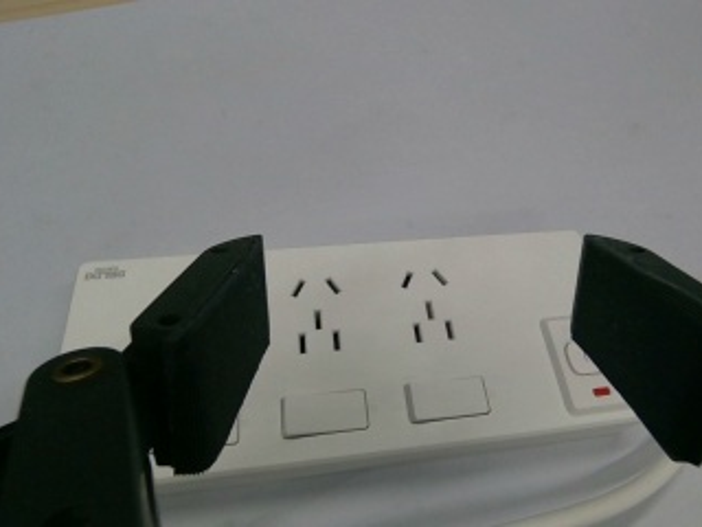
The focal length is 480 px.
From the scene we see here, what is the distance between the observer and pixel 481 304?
191 millimetres

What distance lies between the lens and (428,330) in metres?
0.185

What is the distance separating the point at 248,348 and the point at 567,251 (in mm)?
161

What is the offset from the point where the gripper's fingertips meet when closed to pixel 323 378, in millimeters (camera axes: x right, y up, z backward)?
(-29, -34, -63)

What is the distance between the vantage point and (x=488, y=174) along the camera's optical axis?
261 mm

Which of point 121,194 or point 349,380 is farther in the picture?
point 121,194

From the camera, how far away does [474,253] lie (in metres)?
0.204

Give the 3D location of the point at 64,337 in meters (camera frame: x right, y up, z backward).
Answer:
(-0.105, -0.027, -0.184)

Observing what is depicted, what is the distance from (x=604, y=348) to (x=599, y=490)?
0.392ft

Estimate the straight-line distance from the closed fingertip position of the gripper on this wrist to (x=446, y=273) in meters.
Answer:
0.089

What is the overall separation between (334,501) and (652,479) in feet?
0.381

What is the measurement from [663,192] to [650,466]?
161 mm

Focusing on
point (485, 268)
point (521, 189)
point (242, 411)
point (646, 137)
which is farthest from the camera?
point (646, 137)

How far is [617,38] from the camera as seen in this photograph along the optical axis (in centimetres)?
33.2

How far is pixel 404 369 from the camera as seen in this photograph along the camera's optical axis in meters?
0.176

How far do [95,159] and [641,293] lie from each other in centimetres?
26.6

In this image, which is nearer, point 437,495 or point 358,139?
point 437,495

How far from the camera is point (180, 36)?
12.45 inches

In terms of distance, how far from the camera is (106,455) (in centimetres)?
5.7

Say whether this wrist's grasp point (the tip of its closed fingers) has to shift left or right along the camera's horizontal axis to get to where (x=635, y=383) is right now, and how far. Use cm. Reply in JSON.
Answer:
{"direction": "right", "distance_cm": 3.5}

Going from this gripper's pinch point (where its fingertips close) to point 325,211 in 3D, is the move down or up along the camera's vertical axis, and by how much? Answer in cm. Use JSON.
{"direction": "up", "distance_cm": 3.4}

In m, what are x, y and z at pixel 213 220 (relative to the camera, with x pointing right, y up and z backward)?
(-0.067, 0.021, -0.242)

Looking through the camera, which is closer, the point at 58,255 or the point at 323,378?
the point at 323,378

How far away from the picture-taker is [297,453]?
0.532 ft

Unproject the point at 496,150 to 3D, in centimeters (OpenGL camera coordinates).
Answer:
(8.5, 6.6, -27.1)

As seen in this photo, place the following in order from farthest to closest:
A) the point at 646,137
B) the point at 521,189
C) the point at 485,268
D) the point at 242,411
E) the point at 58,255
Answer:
1. the point at 646,137
2. the point at 521,189
3. the point at 58,255
4. the point at 485,268
5. the point at 242,411
